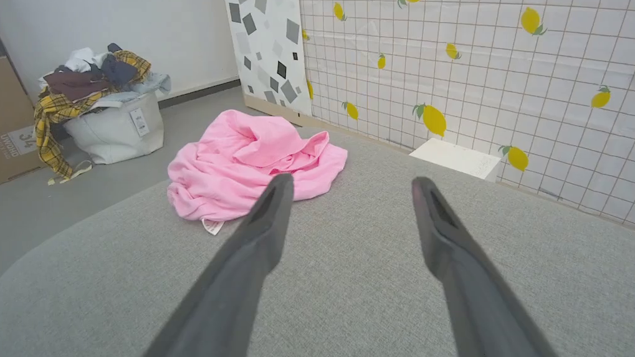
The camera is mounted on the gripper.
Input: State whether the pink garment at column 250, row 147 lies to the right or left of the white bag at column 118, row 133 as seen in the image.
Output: right
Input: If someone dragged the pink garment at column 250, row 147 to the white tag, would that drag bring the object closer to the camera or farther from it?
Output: farther
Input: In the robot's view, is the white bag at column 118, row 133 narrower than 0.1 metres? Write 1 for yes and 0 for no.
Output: 0
